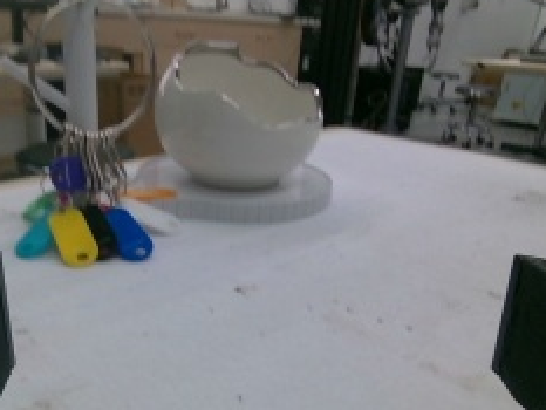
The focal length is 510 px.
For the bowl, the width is 121 mm.
